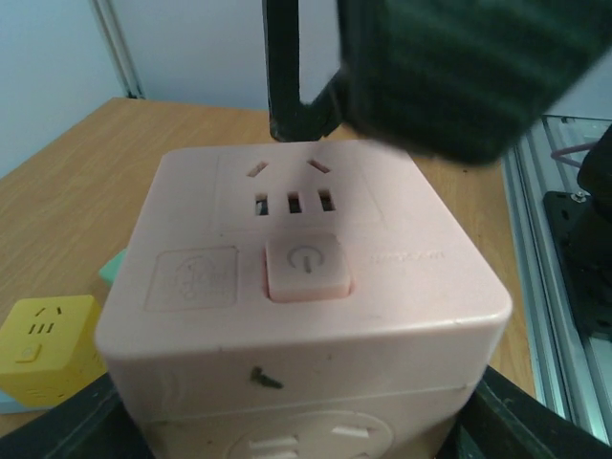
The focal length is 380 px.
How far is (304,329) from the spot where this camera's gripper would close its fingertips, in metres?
0.051

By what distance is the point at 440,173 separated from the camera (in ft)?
1.680

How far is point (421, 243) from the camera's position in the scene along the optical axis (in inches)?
2.38

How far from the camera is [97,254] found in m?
0.429

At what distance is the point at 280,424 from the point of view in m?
0.059

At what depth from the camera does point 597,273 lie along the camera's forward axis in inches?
14.30

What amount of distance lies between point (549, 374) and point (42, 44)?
78.9 cm

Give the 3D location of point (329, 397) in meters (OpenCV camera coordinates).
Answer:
(0.004, 0.025, 0.055)

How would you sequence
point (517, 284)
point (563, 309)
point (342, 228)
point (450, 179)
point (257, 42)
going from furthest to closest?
point (257, 42) → point (450, 179) → point (517, 284) → point (563, 309) → point (342, 228)

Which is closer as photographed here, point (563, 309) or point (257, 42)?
point (563, 309)

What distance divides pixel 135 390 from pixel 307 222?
0.116ft

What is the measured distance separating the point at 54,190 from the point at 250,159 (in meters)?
0.554

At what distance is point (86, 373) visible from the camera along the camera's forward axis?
0.854 feet

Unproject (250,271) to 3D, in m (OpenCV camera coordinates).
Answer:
(-0.008, 0.007, 0.055)

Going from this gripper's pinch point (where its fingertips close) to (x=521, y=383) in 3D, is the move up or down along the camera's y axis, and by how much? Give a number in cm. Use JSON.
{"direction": "down", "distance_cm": 9.6}

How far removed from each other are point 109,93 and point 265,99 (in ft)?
1.023

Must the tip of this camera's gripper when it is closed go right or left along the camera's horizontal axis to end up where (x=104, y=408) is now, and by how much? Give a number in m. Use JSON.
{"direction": "left", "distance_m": 0.031}

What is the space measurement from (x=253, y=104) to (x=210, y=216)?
2.305ft

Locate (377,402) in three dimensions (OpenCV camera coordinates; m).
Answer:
(0.012, 0.027, 0.058)

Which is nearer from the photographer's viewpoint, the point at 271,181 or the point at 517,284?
the point at 271,181

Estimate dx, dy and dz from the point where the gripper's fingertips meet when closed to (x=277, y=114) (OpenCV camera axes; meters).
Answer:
(-0.009, -0.070, 0.026)

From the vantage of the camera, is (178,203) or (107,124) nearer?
(178,203)

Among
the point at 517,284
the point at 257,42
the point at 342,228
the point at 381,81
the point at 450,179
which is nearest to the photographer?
the point at 381,81

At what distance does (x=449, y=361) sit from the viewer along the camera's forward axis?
0.176 ft

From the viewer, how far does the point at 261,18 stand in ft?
2.007

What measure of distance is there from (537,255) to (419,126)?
439 mm

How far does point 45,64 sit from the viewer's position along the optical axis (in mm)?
594
